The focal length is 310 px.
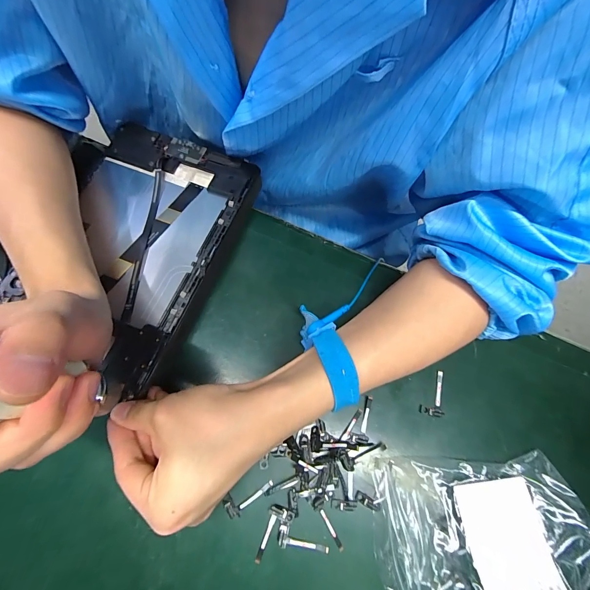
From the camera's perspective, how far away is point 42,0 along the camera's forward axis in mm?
194

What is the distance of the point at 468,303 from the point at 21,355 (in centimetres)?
23.9

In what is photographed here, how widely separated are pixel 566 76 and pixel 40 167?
1.079 ft

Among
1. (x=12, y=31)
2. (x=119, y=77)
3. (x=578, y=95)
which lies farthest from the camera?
(x=119, y=77)

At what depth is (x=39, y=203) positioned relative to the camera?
21.4cm

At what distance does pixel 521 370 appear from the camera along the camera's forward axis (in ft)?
0.847

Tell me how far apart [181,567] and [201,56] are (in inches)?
13.11

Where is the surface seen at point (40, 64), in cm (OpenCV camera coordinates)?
(-18.6, -16.8, 22.5)

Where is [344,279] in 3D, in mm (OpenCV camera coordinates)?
(47, -14, 288)

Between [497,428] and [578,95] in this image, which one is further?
[497,428]

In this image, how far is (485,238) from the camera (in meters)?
0.200

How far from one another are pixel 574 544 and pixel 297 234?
30.7cm

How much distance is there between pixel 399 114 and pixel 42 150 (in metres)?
0.264

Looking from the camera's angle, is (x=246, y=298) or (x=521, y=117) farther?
(x=246, y=298)

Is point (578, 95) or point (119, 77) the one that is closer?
point (578, 95)

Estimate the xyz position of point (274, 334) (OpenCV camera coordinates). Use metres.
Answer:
(-0.018, 0.034, 0.270)

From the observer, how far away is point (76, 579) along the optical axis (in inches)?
8.29

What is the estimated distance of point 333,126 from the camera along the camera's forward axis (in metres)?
0.250

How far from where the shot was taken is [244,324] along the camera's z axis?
0.895ft

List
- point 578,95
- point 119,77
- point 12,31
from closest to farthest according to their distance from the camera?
point 578,95 → point 12,31 → point 119,77

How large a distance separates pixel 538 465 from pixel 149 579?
0.946 feet

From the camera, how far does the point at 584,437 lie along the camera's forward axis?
0.796 feet

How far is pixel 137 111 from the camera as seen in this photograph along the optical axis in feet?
0.995
